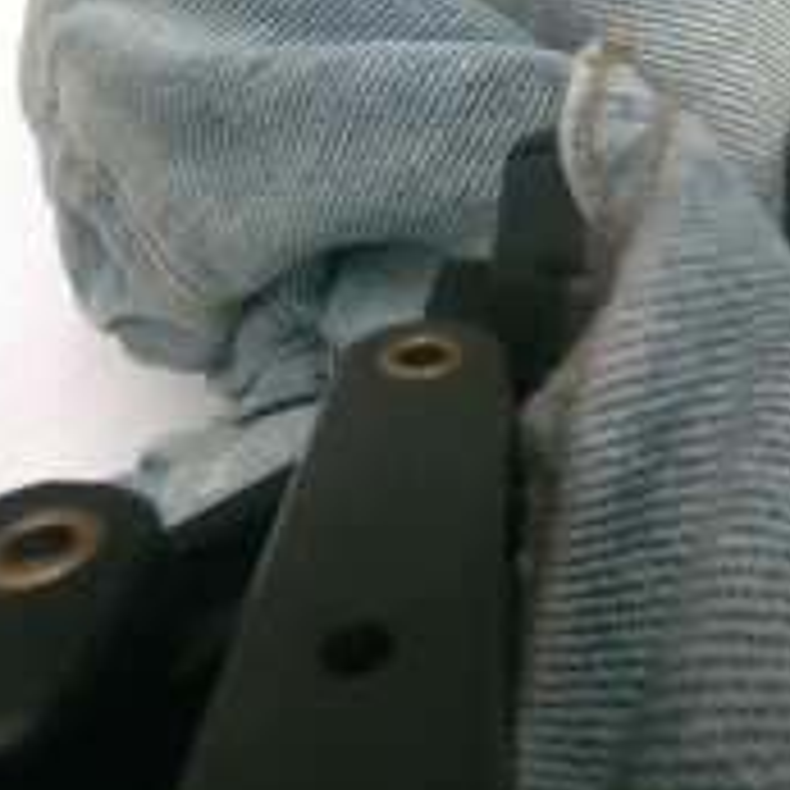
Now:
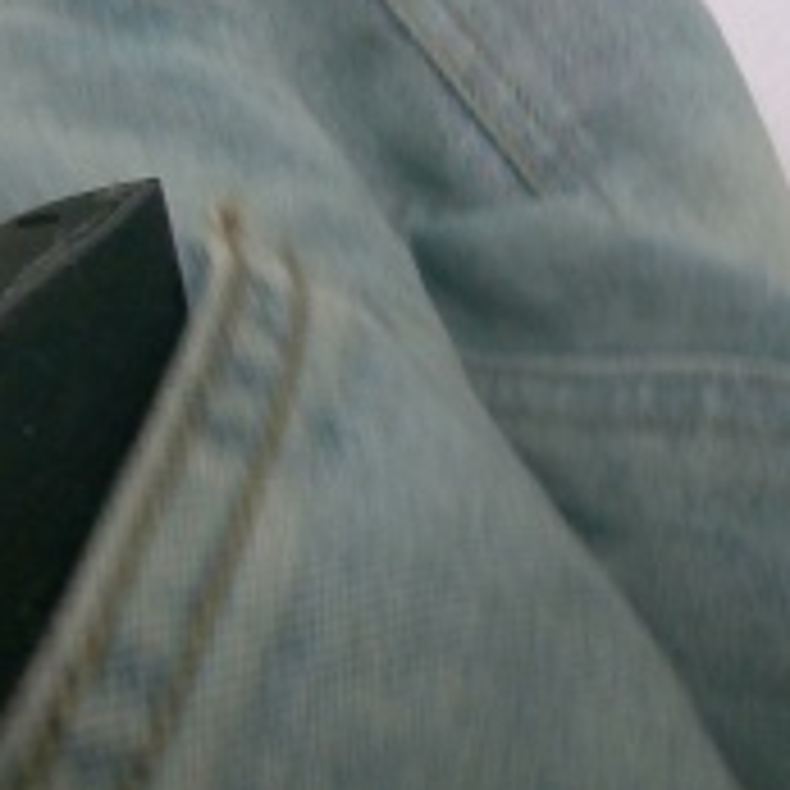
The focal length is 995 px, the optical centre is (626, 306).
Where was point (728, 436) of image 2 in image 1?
out of view
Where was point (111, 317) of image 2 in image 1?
on the gripper
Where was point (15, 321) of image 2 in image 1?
on the gripper
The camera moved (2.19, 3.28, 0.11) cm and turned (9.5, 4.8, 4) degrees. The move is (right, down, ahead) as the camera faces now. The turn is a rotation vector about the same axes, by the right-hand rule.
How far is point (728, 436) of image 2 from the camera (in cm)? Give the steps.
Same point in image 1: out of view, so can't triangulate
Depth: about 11.9 cm
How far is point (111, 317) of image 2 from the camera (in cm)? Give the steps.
Same point in image 1: it moves with the camera, so can't triangulate
Depth: about 7.5 cm
